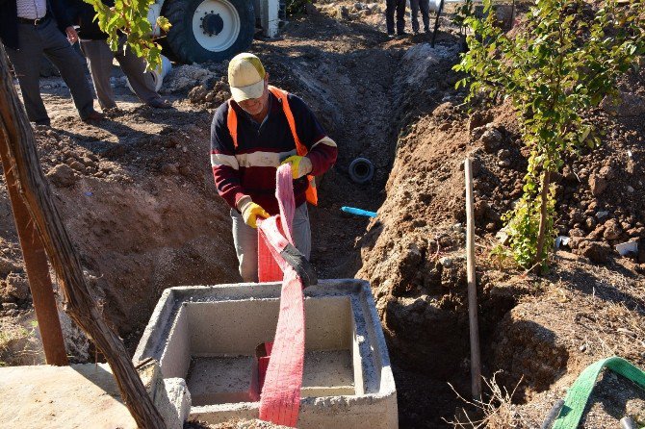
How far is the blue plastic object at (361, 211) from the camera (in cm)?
635.2
